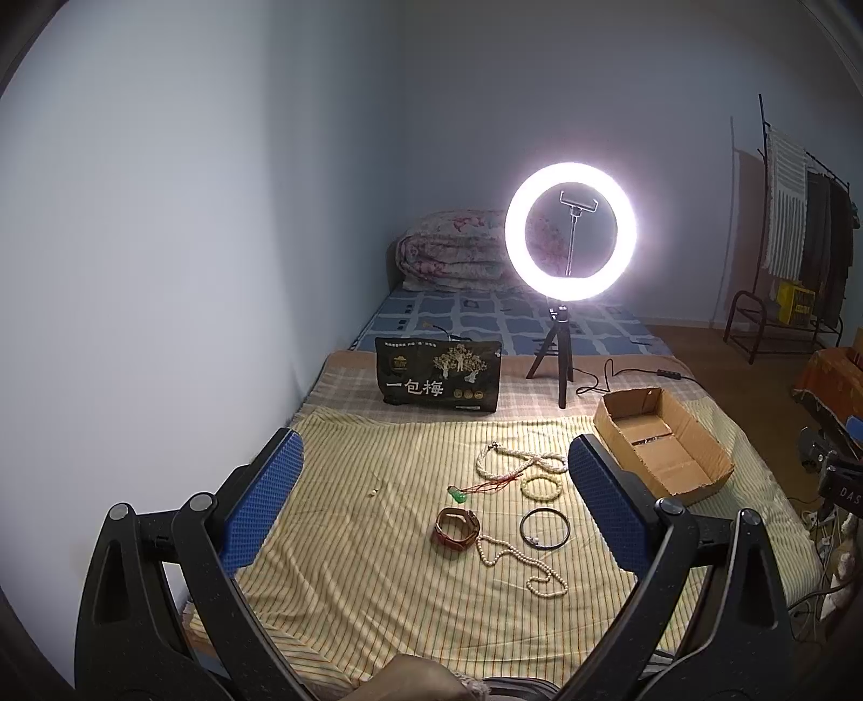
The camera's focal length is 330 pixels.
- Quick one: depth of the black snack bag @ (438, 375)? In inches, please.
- 24.6 inches.
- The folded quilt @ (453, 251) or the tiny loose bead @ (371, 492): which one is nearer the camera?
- The tiny loose bead.
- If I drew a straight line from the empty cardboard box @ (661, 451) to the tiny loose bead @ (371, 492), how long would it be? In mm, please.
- 507 millimeters.
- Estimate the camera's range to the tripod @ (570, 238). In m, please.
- 0.554 meters.
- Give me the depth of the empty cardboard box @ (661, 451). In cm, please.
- 47.4 centimeters.
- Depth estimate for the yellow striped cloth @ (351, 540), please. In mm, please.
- 376 millimeters.
